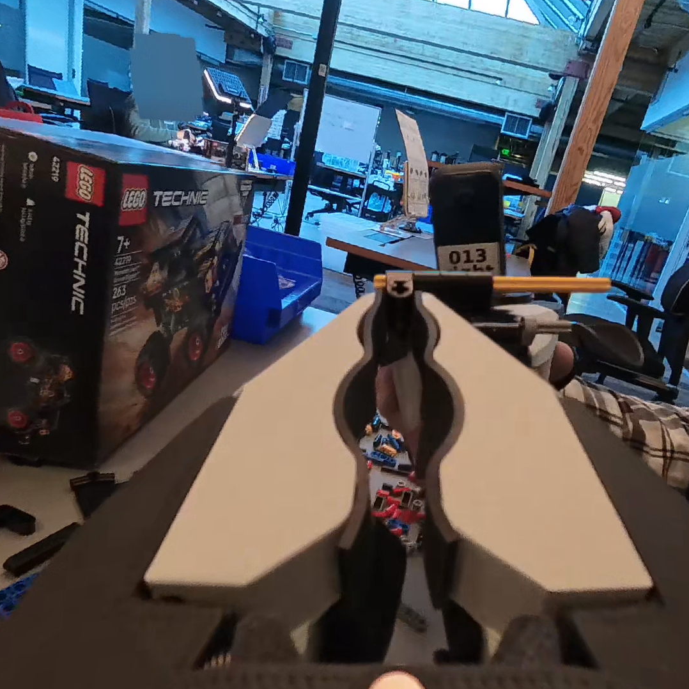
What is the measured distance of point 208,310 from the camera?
1.605ft

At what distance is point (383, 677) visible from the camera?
5.1cm

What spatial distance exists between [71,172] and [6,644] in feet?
0.94

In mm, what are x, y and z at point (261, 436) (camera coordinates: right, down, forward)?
(-13, 15, 88)

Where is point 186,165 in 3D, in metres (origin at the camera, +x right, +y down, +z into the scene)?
(-0.111, -0.130, 0.389)

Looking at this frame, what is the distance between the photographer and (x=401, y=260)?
1.78m

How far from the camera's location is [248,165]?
11.736 feet

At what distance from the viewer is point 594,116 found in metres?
3.58

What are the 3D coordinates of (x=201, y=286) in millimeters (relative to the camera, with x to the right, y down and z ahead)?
(-118, -50, 457)

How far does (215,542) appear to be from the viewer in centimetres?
7.1

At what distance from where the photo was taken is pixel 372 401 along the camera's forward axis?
108 mm

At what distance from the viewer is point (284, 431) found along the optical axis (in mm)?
89

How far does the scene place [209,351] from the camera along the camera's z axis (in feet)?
1.73
